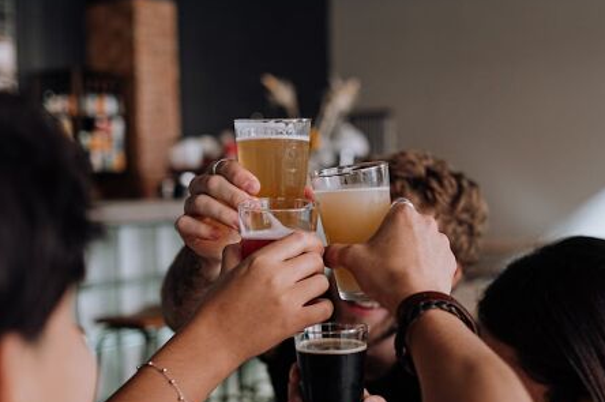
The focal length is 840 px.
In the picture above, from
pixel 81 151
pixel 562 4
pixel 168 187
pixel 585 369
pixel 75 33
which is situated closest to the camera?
pixel 81 151

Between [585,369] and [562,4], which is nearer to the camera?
[585,369]

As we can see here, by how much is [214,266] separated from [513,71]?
23.7ft

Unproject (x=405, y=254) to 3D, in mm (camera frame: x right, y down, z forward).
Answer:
(114, 59, 924)

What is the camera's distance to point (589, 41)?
7841mm

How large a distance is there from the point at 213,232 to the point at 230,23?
22.1 ft

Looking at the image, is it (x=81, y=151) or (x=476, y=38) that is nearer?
(x=81, y=151)

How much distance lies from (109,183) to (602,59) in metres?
4.62

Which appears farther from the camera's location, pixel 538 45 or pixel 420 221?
pixel 538 45

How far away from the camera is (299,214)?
1065mm

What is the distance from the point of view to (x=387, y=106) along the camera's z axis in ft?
29.5

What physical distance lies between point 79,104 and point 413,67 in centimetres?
406

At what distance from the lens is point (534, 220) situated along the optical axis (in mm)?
8145

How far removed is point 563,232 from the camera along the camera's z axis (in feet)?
26.2

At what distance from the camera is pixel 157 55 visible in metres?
6.71

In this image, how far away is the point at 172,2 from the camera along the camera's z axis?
22.5 feet

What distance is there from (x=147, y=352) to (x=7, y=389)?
3.95m

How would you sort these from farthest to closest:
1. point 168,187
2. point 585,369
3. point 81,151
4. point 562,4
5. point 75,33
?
point 562,4 → point 75,33 → point 168,187 → point 585,369 → point 81,151

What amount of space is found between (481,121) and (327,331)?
7.64 m

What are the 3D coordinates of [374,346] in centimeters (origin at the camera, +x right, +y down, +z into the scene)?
(15, 31, 177)

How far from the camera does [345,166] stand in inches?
44.2

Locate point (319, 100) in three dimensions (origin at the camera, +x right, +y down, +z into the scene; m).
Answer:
(0.18, -1.07, 9.03)

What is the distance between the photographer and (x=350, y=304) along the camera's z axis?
1712mm
